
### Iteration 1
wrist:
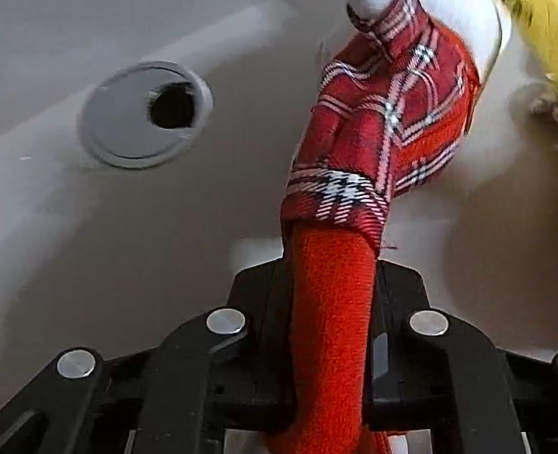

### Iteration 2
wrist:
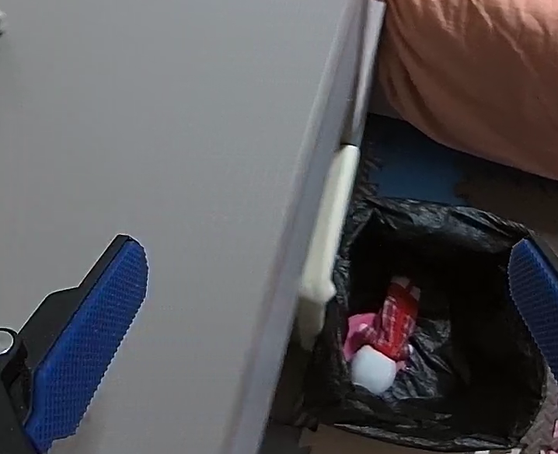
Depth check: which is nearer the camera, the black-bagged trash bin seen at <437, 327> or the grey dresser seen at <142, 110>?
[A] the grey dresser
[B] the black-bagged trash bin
A
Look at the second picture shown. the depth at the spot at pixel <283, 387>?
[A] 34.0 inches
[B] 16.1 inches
A
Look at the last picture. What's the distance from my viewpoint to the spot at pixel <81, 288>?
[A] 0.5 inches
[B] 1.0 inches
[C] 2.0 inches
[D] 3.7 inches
D
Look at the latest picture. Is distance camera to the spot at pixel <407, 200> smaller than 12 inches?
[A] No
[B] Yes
A
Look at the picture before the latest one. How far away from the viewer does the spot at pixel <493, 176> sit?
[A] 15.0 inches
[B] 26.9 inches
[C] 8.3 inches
C
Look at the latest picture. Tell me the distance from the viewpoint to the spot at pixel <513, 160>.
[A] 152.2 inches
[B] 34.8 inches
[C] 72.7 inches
B
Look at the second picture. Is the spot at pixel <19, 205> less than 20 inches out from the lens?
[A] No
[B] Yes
B
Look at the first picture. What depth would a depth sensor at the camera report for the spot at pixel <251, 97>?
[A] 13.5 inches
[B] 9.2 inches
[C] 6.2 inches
B
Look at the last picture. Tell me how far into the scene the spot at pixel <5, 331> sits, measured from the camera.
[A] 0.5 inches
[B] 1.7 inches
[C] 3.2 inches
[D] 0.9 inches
C
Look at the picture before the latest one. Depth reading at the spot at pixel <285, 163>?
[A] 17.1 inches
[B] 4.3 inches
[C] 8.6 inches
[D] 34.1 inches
C
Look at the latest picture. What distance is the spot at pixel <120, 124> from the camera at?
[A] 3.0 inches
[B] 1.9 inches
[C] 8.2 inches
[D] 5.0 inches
C
